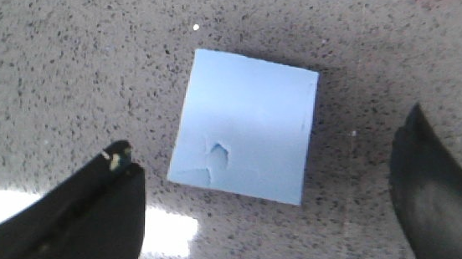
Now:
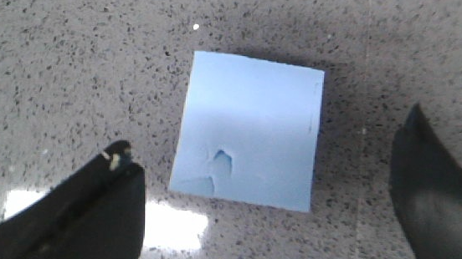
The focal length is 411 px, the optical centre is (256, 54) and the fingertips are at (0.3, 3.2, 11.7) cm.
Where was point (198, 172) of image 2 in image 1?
[196, 164]
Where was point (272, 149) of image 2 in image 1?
[266, 145]
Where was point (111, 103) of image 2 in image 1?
[111, 97]
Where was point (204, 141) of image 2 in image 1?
[202, 134]
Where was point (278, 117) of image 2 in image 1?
[273, 114]
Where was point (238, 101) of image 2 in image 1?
[235, 98]
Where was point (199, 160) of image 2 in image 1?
[197, 153]
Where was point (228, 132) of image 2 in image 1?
[224, 127]
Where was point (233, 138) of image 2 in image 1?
[229, 132]
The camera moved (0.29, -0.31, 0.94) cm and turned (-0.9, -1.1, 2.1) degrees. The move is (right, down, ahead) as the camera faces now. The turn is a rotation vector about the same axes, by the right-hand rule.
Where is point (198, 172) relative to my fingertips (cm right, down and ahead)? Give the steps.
Match in image 1: (196, 164)
Lens distortion: small
Corrected for the turn = (196, 164) rotated by (0.9, 1.1, -2.1) degrees = (208, 159)
Parallax in y = 159 - 172 = -13 px
Pixels from centre = 159 - 54 = 105 px
Depth = (focal length × move down - pixels from centre × move ahead) / parallax = (411 × (-0.31) - 105 × 0.94) / (-13) = (-127.41 - 98.7) / (-13) = -226.11 / (-13) = 17.4 cm
Right of the camera = (x - centre x) × depth / focal length = (198 - 256) × 17.4 / 411 = -2.5 cm
Down from the camera = (y - centre y) × depth / focal length = (172 - 54) × 17.4 / 411 = 5.0 cm
Offset = (right, down, depth) - fingertips = (-2.5, 5.0, 17.4) - (0.3, 3.2, 11.7) = (-2.8, 1.8, 5.7) cm
Between the fingers? no
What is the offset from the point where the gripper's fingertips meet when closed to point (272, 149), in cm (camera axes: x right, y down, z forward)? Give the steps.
Match in image 1: (266, 145)
Lens distortion: small
Corrected for the turn = (266, 145) rotated by (0.9, 1.1, -2.1) degrees = (277, 138)
Parallax in y = 138 - 149 = -11 px
Pixels from centre = 138 - 54 = 84 px
Depth = (focal length × move down - pixels from centre × move ahead) / parallax = (411 × (-0.31) - 84 × 0.94) / (-11) = (-127.41 - 78.96) / (-11) = -206.37 / (-11) = 18.8 cm
Right of the camera = (x - centre x) × depth / focal length = (272 - 256) × 18.8 / 411 = 0.7 cm
Down from the camera = (y - centre y) × depth / focal length = (149 - 54) × 18.8 / 411 = 4.3 cm
Offset = (right, down, depth) - fingertips = (0.7, 4.3, 18.8) - (0.3, 3.2, 11.7) = (0.4, 1.1, 7.1) cm
Between the fingers? no
